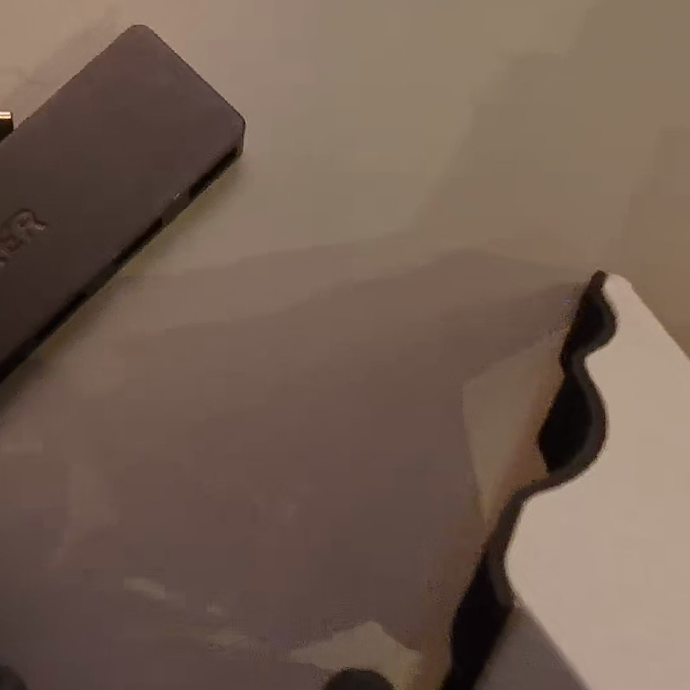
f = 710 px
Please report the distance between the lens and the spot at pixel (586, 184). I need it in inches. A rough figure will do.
6 in

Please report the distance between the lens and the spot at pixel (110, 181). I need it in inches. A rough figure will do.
5 in

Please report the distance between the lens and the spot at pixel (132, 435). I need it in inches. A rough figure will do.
5 in

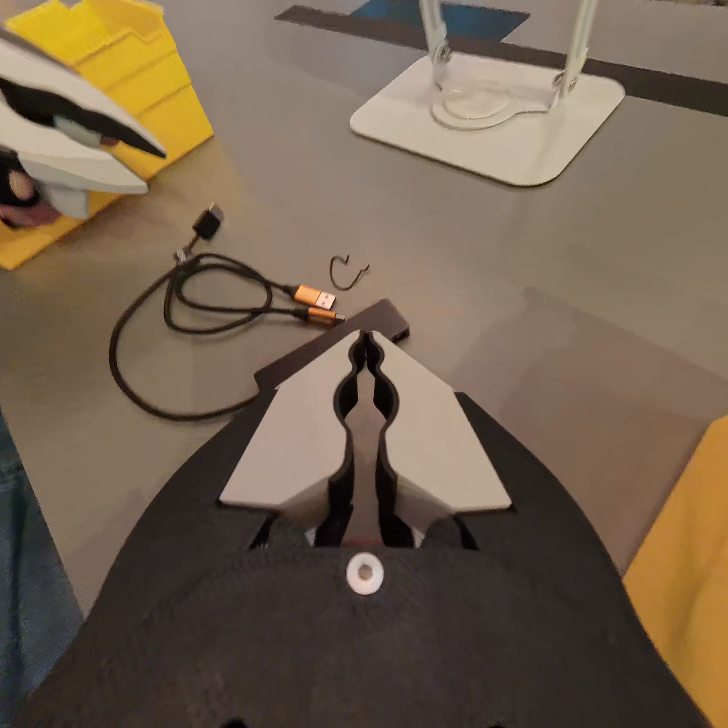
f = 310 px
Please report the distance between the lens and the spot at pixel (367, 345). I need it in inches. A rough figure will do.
5 in

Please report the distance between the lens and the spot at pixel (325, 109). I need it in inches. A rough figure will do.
14 in

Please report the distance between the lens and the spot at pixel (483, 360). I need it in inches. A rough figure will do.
8 in

